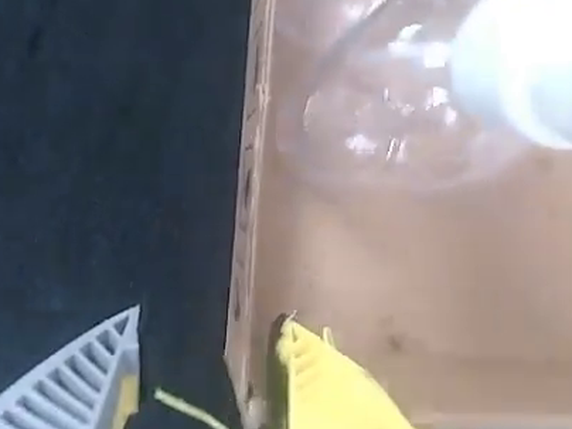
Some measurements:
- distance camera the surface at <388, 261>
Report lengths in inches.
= 7.7
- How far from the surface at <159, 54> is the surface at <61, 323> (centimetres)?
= 9.0
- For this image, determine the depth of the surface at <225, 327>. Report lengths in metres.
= 0.206
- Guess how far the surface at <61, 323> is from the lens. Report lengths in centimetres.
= 19.6
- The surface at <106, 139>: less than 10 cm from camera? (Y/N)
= N
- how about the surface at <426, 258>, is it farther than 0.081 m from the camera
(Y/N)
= Y
